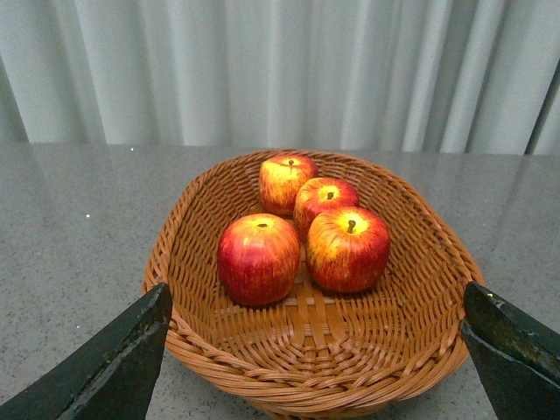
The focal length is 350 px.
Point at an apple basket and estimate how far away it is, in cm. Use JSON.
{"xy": [306, 385], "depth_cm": 16.6}
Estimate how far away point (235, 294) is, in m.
0.27
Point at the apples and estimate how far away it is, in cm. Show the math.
Location: (260, 257)
Edge pixels: (258, 213), (258, 305)
Size in the image = 305 − 213 = 92 px
True size ≈ 7.3 cm
Depth = focal length × true size ÷ size in the image = 350 × 7.3 ÷ 92 = 27.8 cm
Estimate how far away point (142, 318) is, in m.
0.08
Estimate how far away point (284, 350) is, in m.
0.25
